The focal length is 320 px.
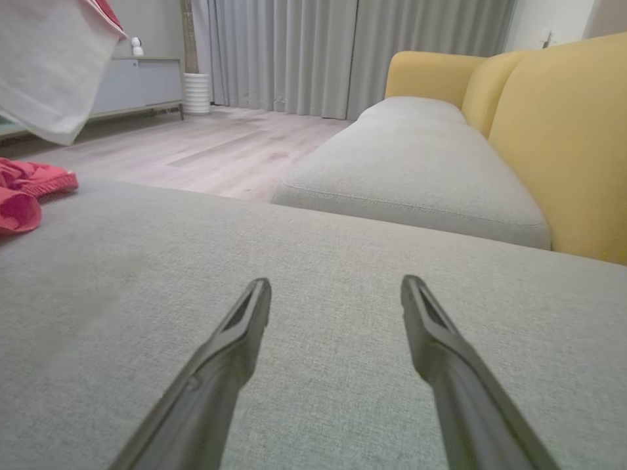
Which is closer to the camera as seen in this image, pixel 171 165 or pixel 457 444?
pixel 457 444

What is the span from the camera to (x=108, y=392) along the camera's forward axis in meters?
0.184

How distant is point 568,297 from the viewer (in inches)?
11.05

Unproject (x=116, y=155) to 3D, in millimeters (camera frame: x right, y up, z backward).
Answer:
(-1177, 474, -2018)

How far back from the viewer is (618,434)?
164 millimetres

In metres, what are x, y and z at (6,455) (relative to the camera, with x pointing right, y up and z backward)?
(-0.157, -0.112, -0.155)

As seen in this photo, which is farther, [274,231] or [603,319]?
[274,231]

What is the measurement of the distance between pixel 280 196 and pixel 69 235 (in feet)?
1.282

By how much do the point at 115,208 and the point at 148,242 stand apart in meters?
0.117

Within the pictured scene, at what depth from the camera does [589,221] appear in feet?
1.667

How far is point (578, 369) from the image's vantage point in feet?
0.673

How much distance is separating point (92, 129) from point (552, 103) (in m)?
2.935

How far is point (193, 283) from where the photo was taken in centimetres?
26.9

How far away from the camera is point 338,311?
0.244 metres

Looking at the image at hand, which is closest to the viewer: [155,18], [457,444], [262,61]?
[457,444]

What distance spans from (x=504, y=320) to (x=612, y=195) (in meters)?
0.401

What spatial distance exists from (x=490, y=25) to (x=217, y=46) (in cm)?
289.8

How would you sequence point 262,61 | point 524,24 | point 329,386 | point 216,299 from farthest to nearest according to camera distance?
point 262,61 → point 524,24 → point 216,299 → point 329,386

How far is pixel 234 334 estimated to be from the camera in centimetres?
8.2

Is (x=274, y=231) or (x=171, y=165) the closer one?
(x=274, y=231)

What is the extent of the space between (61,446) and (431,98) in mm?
2924

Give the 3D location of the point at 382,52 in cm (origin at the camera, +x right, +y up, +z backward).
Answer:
(71.2, 187.5, -343.1)

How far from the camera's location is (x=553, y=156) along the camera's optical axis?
0.688 metres
